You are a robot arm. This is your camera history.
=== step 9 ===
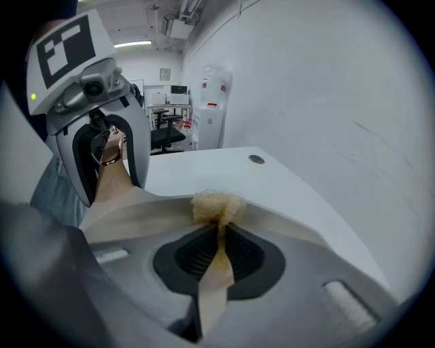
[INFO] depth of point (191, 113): 237.6 centimeters
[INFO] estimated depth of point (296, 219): 21.5 centimeters
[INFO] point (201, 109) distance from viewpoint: 101.2 centimeters
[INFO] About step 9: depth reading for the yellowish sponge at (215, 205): 10.8 centimeters
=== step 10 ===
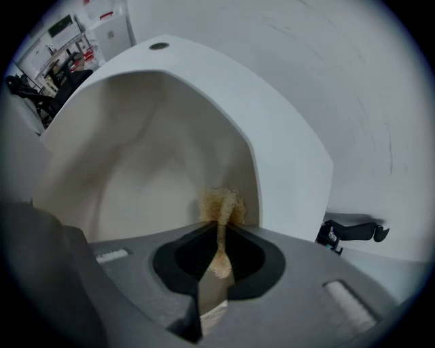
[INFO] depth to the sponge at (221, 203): 11.6 centimeters
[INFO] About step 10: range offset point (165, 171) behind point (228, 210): 3.6 centimeters
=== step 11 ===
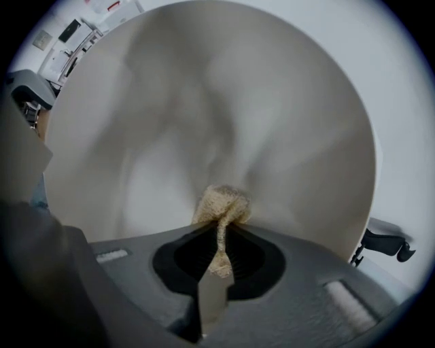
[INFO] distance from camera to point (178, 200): 10.9 centimeters
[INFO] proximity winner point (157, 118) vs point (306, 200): point (306, 200)
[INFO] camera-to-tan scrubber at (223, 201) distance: 11.1 centimeters
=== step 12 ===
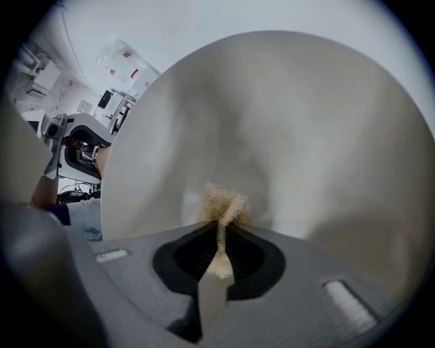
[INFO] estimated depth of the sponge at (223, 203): 11.2 centimeters
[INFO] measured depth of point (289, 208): 8.8 centimeters
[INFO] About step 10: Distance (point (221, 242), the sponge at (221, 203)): 4.6 centimeters
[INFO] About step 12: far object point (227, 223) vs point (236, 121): point (236, 121)
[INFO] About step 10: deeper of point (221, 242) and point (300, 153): point (300, 153)
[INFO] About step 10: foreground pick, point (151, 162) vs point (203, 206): point (203, 206)
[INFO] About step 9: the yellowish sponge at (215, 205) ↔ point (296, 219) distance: 25.1 centimeters
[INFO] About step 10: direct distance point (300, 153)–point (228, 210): 30.3 centimeters
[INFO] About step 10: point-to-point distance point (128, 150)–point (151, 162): 4.5 centimeters
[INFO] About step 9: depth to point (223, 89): 100.8 centimeters
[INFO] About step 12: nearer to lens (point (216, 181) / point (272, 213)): point (272, 213)
